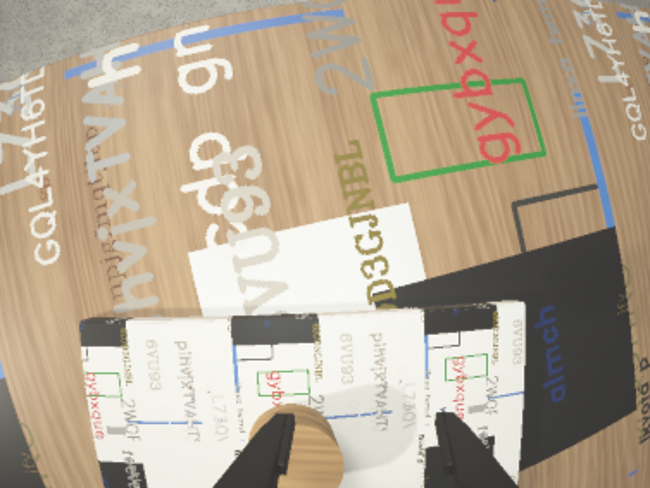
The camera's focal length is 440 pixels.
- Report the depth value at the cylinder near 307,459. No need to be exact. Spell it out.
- Sixteen centimetres
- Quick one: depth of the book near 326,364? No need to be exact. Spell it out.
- Nineteen centimetres
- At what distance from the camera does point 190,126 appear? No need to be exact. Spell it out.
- Twenty centimetres
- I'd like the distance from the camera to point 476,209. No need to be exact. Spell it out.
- Twenty-two centimetres
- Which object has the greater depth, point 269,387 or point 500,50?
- Point 500,50
